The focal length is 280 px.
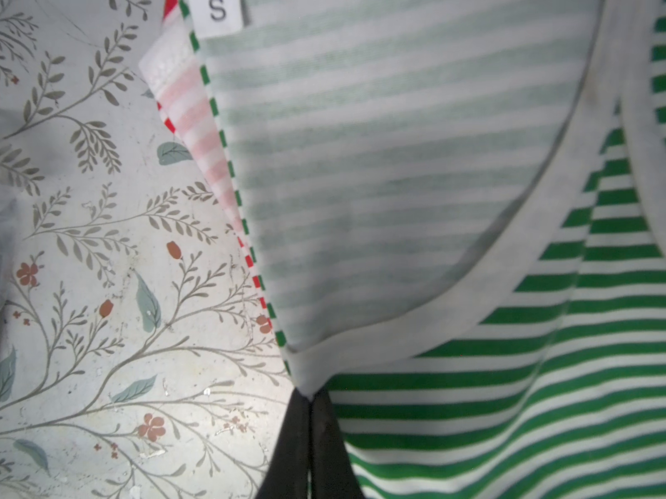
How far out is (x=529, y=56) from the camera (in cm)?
8.0

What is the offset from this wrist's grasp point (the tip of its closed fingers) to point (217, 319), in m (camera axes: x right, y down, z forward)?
(-0.058, -0.013, 0.054)

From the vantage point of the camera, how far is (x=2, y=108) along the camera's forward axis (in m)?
0.14

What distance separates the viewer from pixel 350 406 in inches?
3.96

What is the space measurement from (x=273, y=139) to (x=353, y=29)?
3.5 cm

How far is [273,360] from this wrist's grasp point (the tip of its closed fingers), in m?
0.06

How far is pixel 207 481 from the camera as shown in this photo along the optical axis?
0.514 feet

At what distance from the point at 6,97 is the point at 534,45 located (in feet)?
0.78

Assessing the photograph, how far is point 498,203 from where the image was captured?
92mm

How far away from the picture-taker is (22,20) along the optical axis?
0.13 m

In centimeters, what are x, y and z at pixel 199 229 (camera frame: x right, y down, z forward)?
(-7.2, -1.0, 14.5)

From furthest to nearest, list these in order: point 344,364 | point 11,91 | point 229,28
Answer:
point 11,91 → point 344,364 → point 229,28

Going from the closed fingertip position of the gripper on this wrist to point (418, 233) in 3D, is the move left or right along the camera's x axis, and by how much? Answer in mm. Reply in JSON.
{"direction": "right", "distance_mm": 34}

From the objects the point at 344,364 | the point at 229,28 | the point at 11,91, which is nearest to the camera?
the point at 229,28

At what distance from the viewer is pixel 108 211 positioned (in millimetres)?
143

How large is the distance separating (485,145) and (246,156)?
7.3cm

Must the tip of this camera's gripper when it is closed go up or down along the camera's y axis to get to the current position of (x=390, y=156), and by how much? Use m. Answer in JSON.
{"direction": "up", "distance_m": 0.076}

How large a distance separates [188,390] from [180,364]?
14mm

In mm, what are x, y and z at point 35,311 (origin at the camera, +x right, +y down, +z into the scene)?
(-167, 33, 145)

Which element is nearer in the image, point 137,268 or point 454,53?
point 454,53

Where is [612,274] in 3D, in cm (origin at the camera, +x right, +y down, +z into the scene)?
(11.0, 0.9, 11.9)

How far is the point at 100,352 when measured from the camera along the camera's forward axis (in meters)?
0.15

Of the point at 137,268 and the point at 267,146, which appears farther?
the point at 137,268

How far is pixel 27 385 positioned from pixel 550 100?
0.27m

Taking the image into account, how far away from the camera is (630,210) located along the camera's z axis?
112mm

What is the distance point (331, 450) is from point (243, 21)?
108 millimetres
